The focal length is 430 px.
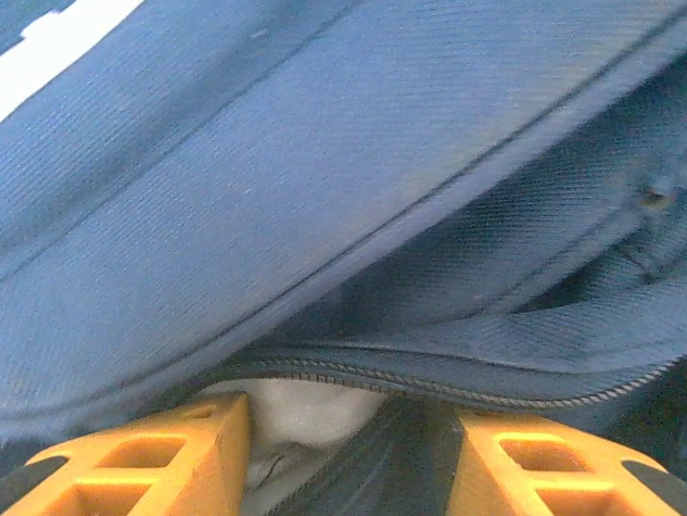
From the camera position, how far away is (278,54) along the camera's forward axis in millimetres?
61

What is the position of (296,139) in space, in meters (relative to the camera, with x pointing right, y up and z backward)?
(-0.007, 0.017, -0.062)

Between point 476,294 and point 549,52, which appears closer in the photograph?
point 549,52

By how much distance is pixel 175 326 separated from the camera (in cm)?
6.8

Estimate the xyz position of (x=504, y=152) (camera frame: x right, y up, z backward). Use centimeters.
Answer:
(2.3, 1.5, -6.1)

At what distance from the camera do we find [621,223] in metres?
0.079

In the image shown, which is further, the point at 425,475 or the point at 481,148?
the point at 425,475

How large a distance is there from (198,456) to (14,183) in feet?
0.160

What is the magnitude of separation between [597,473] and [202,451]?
2.33 inches

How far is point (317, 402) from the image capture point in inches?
3.32

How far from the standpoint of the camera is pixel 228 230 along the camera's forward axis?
0.065 m

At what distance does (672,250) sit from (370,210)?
6.0 centimetres

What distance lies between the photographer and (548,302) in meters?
0.085

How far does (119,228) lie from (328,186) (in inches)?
1.29

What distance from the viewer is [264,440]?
0.287 feet

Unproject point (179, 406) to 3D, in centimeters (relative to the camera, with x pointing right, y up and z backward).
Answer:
(-3.1, -2.8, -8.1)

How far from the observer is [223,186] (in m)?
0.063

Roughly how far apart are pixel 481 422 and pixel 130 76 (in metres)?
0.079

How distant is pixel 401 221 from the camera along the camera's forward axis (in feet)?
0.212
